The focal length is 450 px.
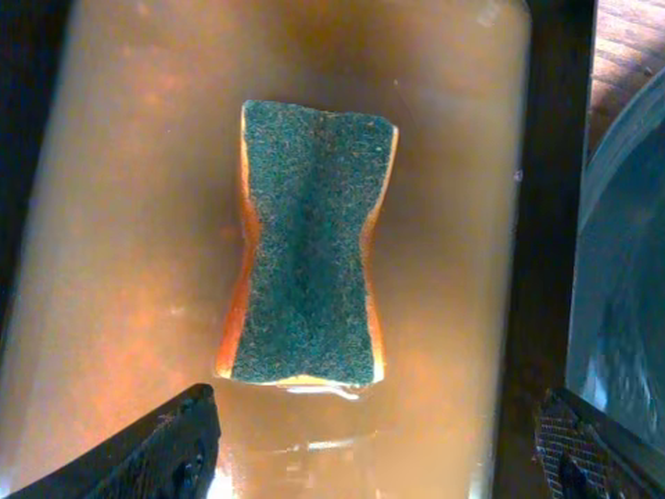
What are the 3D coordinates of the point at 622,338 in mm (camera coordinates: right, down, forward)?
(123, 38, 178)

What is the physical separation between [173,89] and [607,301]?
0.191 meters

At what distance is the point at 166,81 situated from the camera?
0.169 metres

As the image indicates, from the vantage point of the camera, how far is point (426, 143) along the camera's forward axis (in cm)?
17.6

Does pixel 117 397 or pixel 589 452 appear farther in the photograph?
pixel 117 397

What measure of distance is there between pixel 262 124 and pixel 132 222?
60 mm

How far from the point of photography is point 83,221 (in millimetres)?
162

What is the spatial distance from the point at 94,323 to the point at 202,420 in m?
0.085

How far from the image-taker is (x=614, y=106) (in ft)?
0.616

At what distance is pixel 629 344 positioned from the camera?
17.8cm

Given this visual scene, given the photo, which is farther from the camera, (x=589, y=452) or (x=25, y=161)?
(x=25, y=161)

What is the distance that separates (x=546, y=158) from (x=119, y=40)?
0.161 meters

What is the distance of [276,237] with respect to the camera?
0.456 ft

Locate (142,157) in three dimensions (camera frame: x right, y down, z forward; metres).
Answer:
(-0.066, -0.032, 0.166)

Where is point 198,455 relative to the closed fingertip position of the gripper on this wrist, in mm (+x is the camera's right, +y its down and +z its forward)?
(-35, 7, -2)

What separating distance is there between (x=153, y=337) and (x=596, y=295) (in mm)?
173

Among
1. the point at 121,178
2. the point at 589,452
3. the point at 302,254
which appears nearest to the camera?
the point at 589,452

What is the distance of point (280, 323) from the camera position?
0.446ft

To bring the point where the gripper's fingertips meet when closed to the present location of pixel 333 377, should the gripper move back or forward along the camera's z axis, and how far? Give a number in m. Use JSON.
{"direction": "forward", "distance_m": 0.046}

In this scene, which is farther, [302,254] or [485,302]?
[485,302]

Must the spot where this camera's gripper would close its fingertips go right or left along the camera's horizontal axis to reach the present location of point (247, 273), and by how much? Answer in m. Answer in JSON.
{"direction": "left", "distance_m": 0.034}

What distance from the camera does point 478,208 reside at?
175 millimetres

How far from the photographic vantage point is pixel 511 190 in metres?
0.177

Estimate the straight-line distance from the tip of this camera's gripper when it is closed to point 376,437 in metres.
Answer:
0.080

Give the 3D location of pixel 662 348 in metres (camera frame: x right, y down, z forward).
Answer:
(0.143, 0.043, 0.179)

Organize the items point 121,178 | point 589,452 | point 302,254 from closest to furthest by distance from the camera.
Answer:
point 589,452 < point 302,254 < point 121,178

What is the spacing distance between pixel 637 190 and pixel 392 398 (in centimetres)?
13.9
